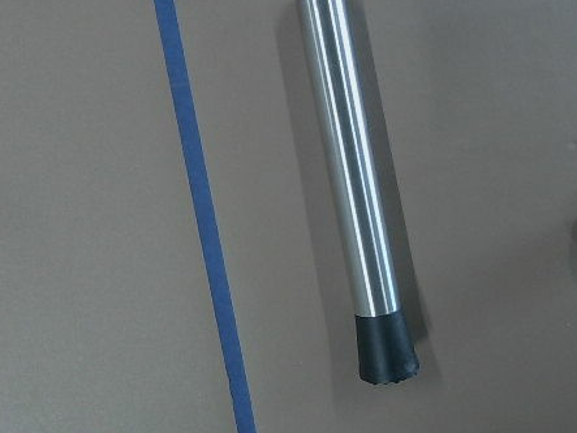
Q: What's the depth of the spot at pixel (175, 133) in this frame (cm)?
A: approximately 31 cm
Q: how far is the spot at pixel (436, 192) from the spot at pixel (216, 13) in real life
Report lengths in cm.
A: approximately 15 cm
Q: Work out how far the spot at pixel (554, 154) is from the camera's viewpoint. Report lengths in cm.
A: approximately 33 cm
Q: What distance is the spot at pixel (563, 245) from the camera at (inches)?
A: approximately 13 in
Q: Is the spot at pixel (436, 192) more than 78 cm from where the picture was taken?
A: no
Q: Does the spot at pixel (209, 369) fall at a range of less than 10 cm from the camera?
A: no
